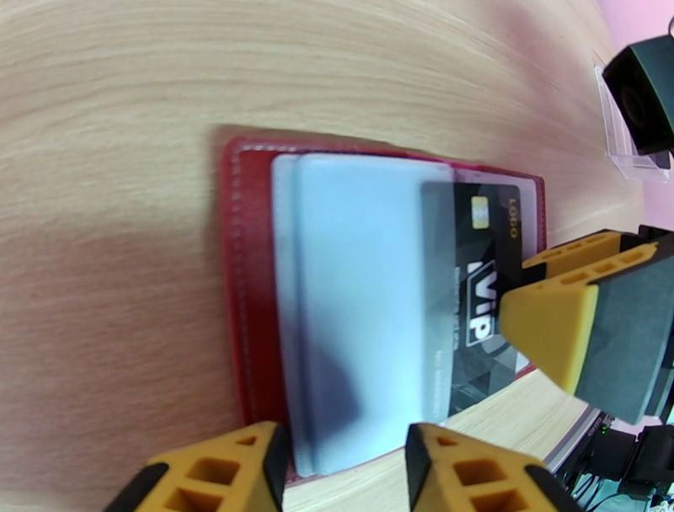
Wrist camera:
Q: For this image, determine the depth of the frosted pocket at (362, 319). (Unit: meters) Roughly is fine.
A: 0.10 m.
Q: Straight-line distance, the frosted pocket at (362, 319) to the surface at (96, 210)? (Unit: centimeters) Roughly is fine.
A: 8 cm.
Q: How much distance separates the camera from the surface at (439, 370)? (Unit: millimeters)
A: 115 mm.
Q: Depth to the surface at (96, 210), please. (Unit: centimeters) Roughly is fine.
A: 7 cm.
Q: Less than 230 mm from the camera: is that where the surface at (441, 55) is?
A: Yes.
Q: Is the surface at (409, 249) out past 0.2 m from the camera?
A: No.
